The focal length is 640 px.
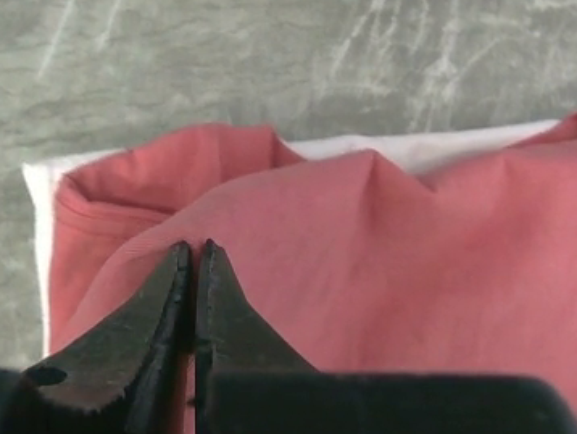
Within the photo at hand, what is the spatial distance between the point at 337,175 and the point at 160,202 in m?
0.064

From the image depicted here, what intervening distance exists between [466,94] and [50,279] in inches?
8.34

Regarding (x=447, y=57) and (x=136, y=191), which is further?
(x=447, y=57)

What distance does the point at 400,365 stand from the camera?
25.5cm

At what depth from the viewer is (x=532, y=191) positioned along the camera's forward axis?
26.4 centimetres

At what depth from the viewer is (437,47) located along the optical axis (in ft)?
1.000

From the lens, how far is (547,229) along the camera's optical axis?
267 mm

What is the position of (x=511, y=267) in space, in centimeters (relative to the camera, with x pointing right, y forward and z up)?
(8.8, 26.4, -1.9)

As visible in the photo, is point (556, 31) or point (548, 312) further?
point (556, 31)

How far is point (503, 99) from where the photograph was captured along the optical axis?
324 millimetres

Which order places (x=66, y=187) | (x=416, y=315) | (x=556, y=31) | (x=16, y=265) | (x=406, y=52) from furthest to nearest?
(x=556, y=31)
(x=406, y=52)
(x=416, y=315)
(x=16, y=265)
(x=66, y=187)

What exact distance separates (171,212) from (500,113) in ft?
0.602

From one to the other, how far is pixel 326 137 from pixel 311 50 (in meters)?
0.039

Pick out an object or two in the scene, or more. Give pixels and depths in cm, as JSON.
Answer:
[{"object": "white shirt", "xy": [448, 144], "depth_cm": 29.1}, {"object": "red cloth", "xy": [464, 267], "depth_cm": 25.9}]

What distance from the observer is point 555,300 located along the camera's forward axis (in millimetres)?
275

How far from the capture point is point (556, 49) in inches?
13.22

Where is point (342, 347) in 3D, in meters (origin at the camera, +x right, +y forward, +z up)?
(0.020, 0.247, -0.049)

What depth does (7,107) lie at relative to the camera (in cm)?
22.7
